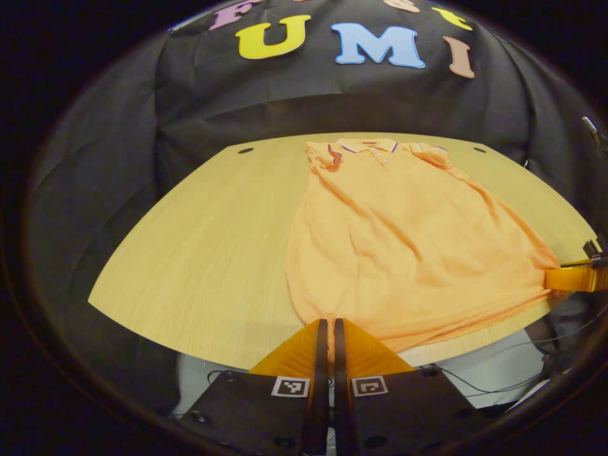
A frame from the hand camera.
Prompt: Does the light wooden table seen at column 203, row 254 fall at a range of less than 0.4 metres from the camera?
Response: yes

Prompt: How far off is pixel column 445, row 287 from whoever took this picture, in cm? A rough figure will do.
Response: Pixel column 445, row 287 sits about 15 centimetres away.

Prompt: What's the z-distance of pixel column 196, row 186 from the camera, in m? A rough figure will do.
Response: Maybe 0.46 metres.

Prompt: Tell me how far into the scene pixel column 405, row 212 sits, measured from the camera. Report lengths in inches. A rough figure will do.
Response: Somewhere near 10 inches.

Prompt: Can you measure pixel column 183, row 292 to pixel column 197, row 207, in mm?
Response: It's about 221 millimetres.

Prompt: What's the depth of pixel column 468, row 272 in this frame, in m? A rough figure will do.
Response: I'd estimate 0.16 metres.

